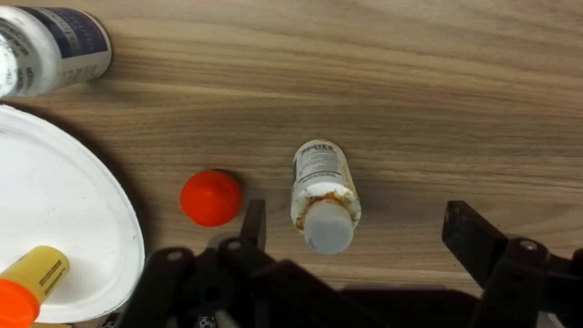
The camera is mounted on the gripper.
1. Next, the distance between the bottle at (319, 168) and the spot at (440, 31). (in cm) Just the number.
12.4
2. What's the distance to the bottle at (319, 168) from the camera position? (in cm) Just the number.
20.7
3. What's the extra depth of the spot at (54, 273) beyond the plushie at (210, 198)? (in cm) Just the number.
6.3
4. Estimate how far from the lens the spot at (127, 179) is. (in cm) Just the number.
27.6
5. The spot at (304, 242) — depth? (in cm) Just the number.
29.8
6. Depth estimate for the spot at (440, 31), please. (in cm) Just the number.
22.3
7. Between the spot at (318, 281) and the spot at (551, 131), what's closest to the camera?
spot at (318, 281)
